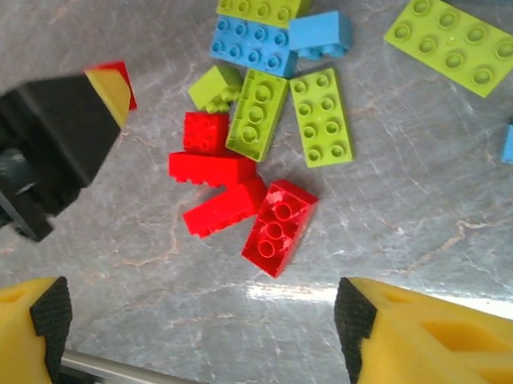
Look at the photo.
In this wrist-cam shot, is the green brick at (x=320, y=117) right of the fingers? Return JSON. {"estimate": true}
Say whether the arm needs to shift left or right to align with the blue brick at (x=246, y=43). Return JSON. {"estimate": "right"}
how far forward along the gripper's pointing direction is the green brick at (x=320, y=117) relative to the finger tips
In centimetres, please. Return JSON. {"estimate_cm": 17.9}
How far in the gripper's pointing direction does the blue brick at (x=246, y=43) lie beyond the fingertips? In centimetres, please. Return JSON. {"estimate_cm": 21.9}
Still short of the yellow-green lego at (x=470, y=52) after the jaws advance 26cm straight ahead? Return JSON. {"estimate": false}
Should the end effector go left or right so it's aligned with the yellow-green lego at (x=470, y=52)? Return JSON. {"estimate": "right"}
